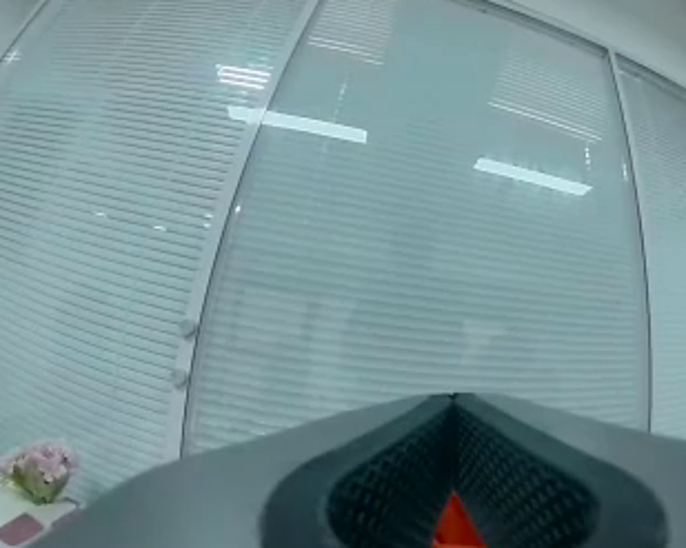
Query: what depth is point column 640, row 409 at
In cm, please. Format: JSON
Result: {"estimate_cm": 63.1}
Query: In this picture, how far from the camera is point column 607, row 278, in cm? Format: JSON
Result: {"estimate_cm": 69.8}
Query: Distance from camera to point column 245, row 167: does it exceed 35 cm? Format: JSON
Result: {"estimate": true}
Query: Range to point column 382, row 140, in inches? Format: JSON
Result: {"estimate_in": 30.5}
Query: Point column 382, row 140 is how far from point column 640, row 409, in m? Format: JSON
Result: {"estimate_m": 0.979}
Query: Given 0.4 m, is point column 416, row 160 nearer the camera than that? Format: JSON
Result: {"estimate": false}
